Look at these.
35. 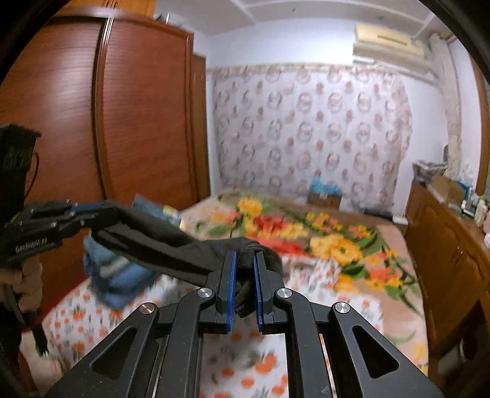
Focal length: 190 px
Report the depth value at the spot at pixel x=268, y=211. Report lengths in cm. The z-distance from the camera to the spot at pixel x=268, y=211 is 133 cm.
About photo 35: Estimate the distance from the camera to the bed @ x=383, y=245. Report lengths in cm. The estimated depth of the bed @ x=383, y=245 from the camera is 92 cm.
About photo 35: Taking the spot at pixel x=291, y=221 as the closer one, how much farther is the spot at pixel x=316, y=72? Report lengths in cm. Subtracting the depth of the spot at pixel x=291, y=221 from that of the spot at pixel x=316, y=72 gives 27 cm.
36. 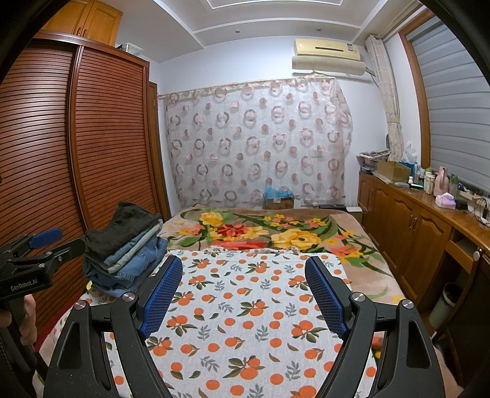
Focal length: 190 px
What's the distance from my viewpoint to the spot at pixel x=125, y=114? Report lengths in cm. From where the picture was taken, the spot at pixel x=125, y=114 is about 96 cm away.
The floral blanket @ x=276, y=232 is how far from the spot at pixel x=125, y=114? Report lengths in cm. The distance of the spot at pixel x=125, y=114 from the floral blanket @ x=276, y=232 is about 126 cm.
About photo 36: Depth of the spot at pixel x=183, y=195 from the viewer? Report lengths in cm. Seen from the camera, the spot at pixel x=183, y=195 lies at a depth of 247 cm.
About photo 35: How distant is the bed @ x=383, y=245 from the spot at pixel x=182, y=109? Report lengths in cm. The Euclidean distance from the spot at pixel x=182, y=109 to the bed @ x=383, y=245 measures 158 cm.
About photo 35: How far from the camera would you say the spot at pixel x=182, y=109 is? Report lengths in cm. The camera sees the spot at pixel x=182, y=109 at a depth of 116 cm.
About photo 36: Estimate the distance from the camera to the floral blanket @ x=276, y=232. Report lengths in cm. From where the picture was taken, the floral blanket @ x=276, y=232 is about 118 cm away.
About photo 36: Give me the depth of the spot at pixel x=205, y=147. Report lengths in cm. The spot at pixel x=205, y=147 lies at roughly 221 cm from the camera.
